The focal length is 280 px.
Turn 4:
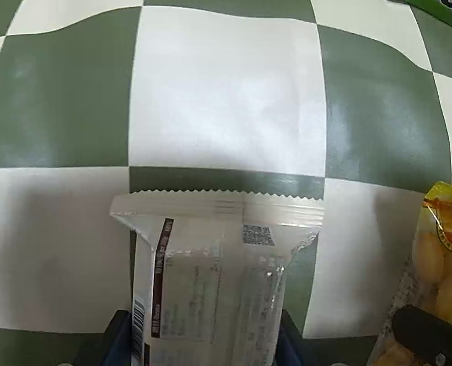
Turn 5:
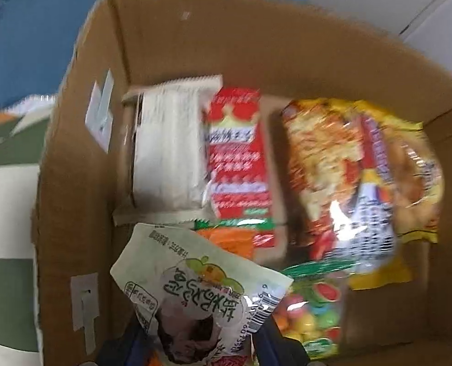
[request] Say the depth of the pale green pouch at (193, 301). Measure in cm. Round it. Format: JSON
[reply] {"value_cm": 8}
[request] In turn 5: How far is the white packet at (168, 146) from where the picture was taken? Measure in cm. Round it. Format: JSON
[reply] {"value_cm": 18}
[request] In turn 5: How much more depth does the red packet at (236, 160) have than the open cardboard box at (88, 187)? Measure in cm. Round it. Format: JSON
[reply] {"value_cm": 6}
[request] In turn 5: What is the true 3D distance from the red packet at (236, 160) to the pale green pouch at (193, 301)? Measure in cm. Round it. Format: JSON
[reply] {"value_cm": 14}
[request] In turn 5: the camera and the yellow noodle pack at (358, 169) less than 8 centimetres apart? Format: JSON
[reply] {"value": false}
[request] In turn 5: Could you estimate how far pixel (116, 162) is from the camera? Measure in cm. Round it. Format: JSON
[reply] {"value_cm": 19}
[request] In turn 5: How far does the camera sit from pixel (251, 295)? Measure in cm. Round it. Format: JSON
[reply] {"value_cm": 9}
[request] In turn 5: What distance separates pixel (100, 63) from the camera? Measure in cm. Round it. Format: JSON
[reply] {"value_cm": 15}
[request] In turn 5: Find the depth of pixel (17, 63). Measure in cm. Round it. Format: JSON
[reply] {"value_cm": 58}
